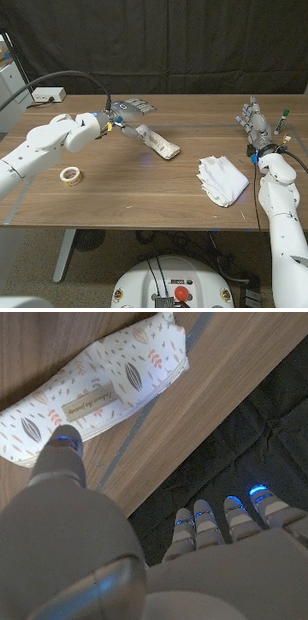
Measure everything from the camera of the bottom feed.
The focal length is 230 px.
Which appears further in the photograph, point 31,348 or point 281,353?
point 281,353

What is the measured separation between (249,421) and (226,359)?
0.260 m

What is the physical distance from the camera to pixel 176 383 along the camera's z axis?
1.104 feet

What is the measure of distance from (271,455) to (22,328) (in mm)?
544

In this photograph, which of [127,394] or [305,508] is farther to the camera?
[305,508]

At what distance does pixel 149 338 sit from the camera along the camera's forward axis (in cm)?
20.0

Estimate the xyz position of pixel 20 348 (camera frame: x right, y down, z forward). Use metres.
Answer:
(-0.107, -0.086, 0.190)

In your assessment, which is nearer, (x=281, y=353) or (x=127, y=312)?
(x=127, y=312)

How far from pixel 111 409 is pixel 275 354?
341 mm

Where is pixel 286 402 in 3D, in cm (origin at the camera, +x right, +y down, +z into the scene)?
(28.6, -12.3, 52.3)

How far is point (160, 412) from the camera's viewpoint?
0.379 m

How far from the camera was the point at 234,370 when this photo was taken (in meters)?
0.390

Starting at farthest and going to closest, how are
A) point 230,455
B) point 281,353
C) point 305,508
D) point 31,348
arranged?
1. point 230,455
2. point 305,508
3. point 281,353
4. point 31,348

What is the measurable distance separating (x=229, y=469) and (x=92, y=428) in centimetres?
49.5

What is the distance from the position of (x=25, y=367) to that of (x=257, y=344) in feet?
1.042

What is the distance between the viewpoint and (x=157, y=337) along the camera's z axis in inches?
7.84

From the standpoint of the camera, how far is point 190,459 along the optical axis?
2.327ft

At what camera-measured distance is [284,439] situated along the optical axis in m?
0.540

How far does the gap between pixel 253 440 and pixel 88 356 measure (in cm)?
47.6

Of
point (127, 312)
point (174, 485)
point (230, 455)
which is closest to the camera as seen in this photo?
point (127, 312)

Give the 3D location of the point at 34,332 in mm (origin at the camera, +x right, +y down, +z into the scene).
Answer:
(-93, -95, 188)

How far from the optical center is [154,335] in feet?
0.652

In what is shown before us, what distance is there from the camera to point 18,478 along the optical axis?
32.1 cm
